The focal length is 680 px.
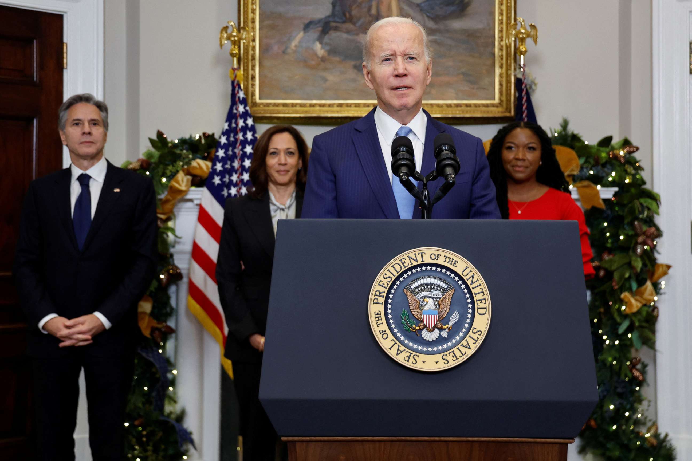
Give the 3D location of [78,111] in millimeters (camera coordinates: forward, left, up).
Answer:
(3338, 1310, 582)

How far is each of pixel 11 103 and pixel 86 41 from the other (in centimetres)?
62

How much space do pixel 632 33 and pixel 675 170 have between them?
0.99 metres

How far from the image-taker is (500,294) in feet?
4.17

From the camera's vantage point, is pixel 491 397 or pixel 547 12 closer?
pixel 491 397

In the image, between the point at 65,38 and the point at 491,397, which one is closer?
the point at 491,397

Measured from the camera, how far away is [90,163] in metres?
3.33

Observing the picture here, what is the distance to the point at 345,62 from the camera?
15.0ft

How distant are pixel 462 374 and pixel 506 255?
0.24m

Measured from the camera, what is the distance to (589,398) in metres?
1.21

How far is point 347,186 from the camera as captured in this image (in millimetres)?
1712

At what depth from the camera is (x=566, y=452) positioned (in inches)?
48.8

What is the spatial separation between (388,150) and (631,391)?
300 centimetres

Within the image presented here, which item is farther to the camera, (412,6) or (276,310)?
(412,6)

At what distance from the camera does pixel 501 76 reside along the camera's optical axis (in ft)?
15.0

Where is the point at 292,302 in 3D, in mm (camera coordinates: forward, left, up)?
(1285, 101, -135)

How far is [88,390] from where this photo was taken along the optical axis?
317 centimetres

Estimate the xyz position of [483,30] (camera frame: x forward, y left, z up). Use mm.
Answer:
(4590, -925, 1348)

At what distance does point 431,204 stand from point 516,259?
0.23 meters

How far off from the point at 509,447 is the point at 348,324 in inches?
14.7

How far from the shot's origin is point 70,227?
3.17m
